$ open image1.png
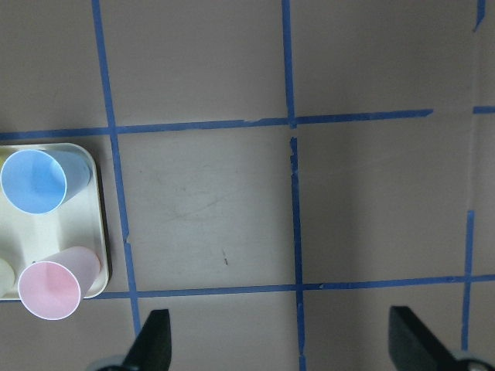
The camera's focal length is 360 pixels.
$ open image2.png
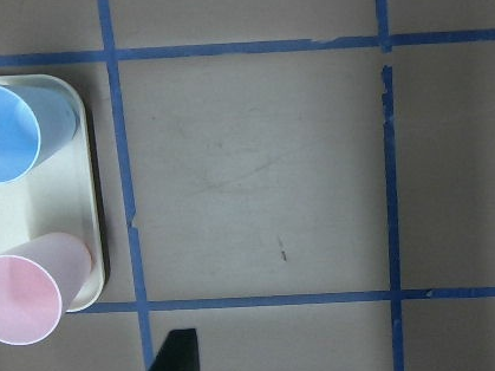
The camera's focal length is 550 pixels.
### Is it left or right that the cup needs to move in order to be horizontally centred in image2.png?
right

